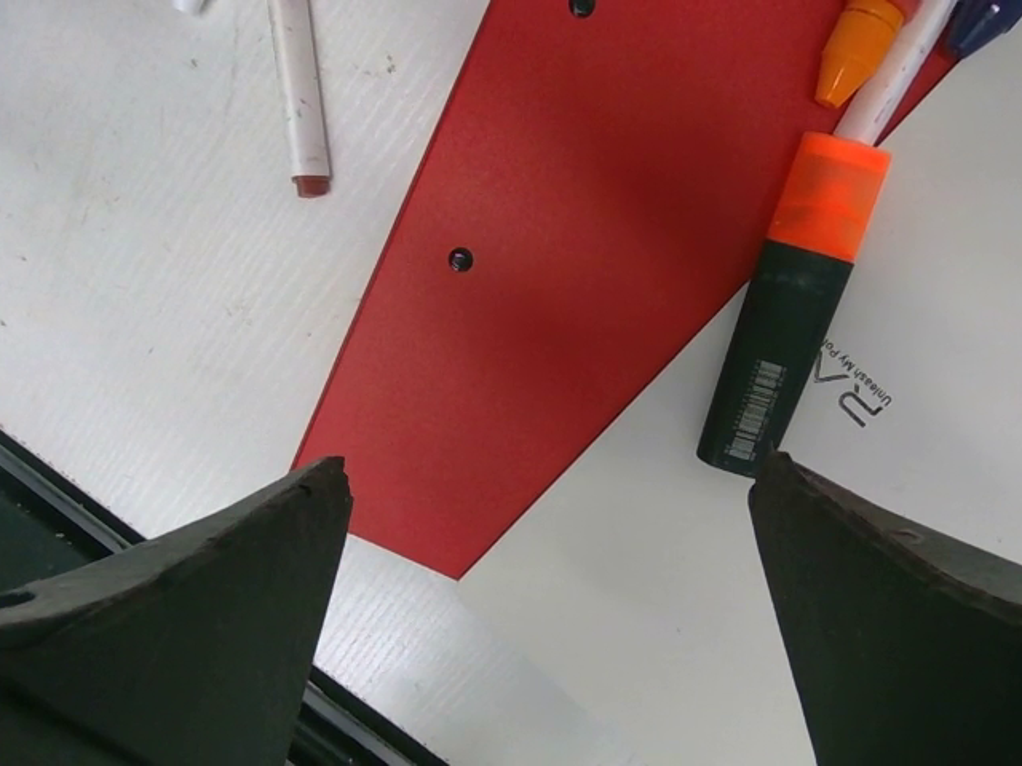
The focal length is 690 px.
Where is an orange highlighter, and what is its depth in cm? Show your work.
Location: (834, 184)
Endpoints: (730, 472), (849, 140)
Apparent size = √((849 − 730)² + (472 − 140)²) = 353 px
Real size ≈ 10.4 cm
Depth = focal length × real size ÷ apparent size = 690 × 10.4 ÷ 353 = 20.3 cm
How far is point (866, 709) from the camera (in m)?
0.096
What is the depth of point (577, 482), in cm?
24.2
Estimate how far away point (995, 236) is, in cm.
20.9
